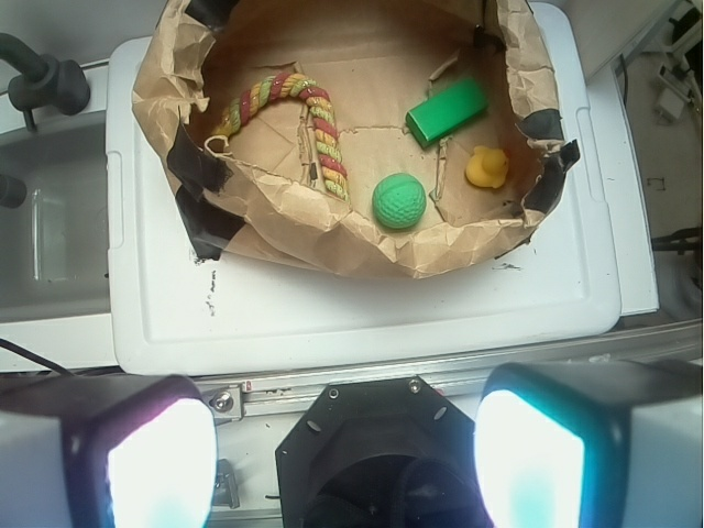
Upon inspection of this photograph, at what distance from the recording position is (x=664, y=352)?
0.284 meters

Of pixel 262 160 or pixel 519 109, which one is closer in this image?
pixel 519 109

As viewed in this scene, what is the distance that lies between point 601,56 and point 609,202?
0.391ft

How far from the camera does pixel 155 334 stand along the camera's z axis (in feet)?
0.958

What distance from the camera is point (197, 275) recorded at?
29.5cm

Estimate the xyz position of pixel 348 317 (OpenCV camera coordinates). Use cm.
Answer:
(1.1, 3.8, 28.8)

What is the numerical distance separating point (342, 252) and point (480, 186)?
153mm

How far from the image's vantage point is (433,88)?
11.74 inches

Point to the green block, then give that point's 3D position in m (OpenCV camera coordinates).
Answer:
[446, 110], at (0.089, -0.127, 0.285)

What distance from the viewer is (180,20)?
202 mm

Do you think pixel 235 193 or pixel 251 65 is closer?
pixel 235 193

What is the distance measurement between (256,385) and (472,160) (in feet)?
0.813

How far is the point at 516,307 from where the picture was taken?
0.286 m

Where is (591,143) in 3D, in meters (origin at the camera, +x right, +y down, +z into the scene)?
(0.216, -0.106, 0.290)

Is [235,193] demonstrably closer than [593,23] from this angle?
Yes

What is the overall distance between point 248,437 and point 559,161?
288 mm

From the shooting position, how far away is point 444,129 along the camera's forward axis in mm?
283

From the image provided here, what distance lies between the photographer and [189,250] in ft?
0.975
